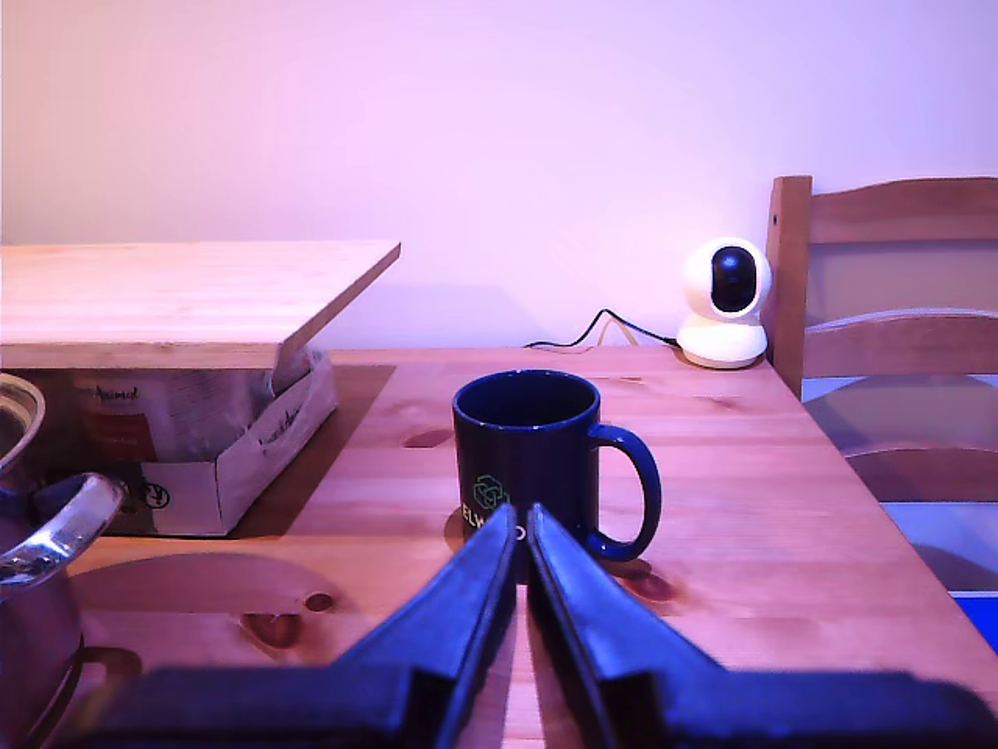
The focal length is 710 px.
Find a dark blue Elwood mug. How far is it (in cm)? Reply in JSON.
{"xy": [538, 453], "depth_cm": 35.3}
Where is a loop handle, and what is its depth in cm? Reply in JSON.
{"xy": [55, 532], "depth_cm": 26.3}
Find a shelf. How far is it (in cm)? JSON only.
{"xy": [173, 298], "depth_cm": 45.4}
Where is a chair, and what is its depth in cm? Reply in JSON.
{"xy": [892, 347], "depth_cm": 72.1}
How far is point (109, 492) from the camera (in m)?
0.294
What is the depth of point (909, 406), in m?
0.741
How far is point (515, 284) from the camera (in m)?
0.737
